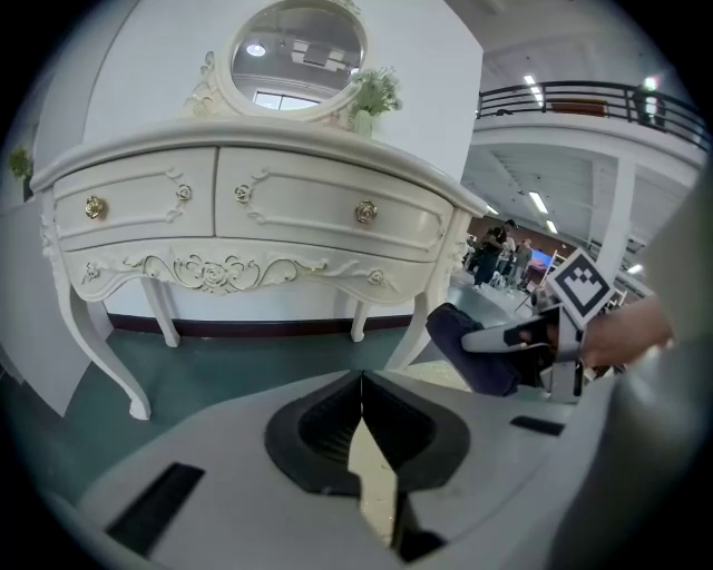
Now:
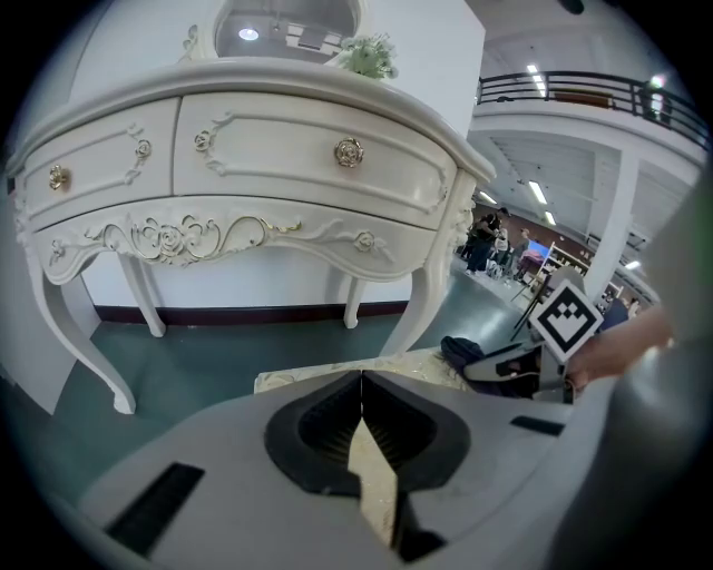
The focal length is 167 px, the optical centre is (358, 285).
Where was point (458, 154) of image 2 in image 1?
[453, 198]
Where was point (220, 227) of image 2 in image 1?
[259, 266]
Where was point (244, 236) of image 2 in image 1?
[280, 274]
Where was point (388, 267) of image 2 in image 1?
[394, 295]
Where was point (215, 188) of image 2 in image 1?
[255, 234]
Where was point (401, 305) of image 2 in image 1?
[406, 319]
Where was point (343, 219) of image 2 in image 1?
[360, 261]
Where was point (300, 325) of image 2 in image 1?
[309, 338]
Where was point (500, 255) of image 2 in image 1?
[502, 265]
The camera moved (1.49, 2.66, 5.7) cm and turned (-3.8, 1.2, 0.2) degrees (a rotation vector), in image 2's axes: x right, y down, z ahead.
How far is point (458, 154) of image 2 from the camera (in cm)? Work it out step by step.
In image 1: (453, 198)
Lens distortion: too large to triangulate
Depth by eye ≈ 19.2 cm
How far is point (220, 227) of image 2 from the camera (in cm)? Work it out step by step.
In image 1: (259, 266)
Lens distortion: too large to triangulate
Depth by eye ≈ 15.9 cm
